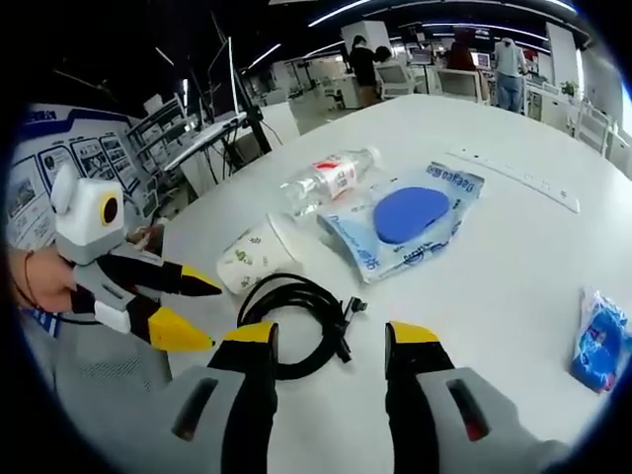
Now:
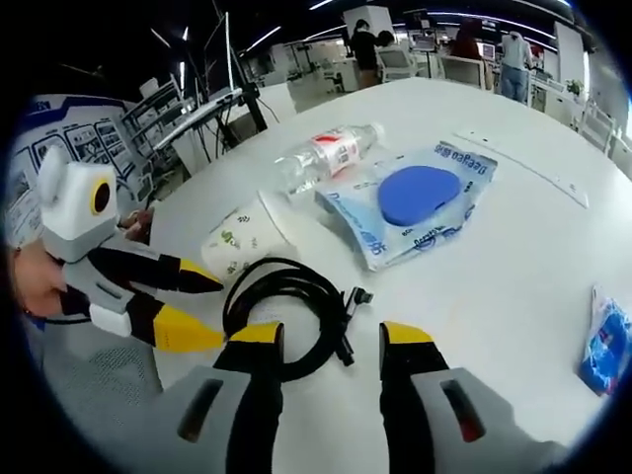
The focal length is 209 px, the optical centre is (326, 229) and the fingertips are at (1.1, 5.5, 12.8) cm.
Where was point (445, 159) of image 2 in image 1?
[436, 179]
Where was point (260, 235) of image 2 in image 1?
[270, 254]
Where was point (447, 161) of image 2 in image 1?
[438, 181]
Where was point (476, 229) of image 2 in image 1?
[465, 242]
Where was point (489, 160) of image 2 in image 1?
[476, 177]
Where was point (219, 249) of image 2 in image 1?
[234, 266]
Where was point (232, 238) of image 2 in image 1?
[245, 257]
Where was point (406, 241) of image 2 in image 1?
[397, 257]
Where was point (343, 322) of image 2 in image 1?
[342, 327]
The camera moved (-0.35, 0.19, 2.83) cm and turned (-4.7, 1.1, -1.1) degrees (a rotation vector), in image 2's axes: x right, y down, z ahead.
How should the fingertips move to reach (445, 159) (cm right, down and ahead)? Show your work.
Match in image 1: (436, 179)
Lens distortion: too large to triangulate
Estimated depth ≈ 24.2 cm
Right of the camera ≈ 16.4 cm
Down from the camera ≈ -9.6 cm
From the fingertips = (right, down, depth) − fingertips = (16.4, -9.6, 24.2) − (1.1, 5.5, 12.8) = (15.3, -15.1, 11.4) cm
Would the fingertips close on that exact spot? no
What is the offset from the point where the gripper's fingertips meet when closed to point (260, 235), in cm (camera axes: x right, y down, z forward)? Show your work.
Match in image 1: (270, 254)
Lens distortion: small
With the camera's turn undone = (270, 254) rotated by (4.7, -1.1, 1.1) degrees = (266, 236)
Disparity in x = 266 − 260 = 6 px, too small to triangulate
Estimated depth ≈ 16.7 cm
Right of the camera ≈ -5.5 cm
Down from the camera ≈ 0.5 cm
From the fingertips = (right, down, depth) − fingertips = (-5.5, 0.5, 16.7) − (1.1, 5.5, 12.8) = (-6.6, -5.0, 3.9) cm
Would the fingertips close on that exact spot? no
